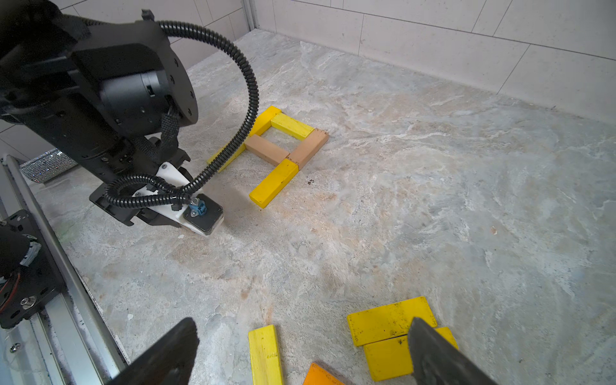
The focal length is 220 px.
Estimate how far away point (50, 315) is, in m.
0.284
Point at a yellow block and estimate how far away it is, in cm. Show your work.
Position in the image: (383, 322)
Endpoints: (350, 331), (431, 311)
Apparent span = √((431 - 350)² + (331 - 311)²) = 83 px
Physical span ≈ 9.2 cm
Distance from the camera = focal length × physical span / apparent span = 220 × 9.2 / 83 = 24.4 cm
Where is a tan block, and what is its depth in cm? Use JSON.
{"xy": [311, 145], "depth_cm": 39.2}
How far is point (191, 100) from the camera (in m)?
0.207
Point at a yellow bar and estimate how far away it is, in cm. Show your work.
Position in the image: (261, 337)
Endpoints: (250, 358), (279, 354)
Apparent span = √((279 - 250)² + (358 - 354)²) = 29 px
Physical span ≈ 3.2 cm
Distance from the camera = focal length × physical span / apparent span = 220 × 3.2 / 29 = 24.3 cm
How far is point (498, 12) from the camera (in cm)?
38.0
